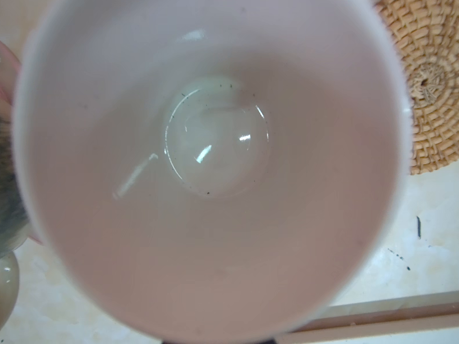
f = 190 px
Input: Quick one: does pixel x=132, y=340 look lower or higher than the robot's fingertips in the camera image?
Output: Pixel x=132, y=340 is lower in the camera image.
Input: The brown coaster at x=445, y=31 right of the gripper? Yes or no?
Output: Yes.
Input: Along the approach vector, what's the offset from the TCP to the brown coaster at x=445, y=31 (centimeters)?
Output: About 7 centimeters, forward only.
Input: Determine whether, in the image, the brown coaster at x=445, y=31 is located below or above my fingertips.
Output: In the image, the brown coaster at x=445, y=31 is above the fingertips.
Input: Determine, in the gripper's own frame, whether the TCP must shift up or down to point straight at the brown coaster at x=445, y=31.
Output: It's up in the gripper's frame.
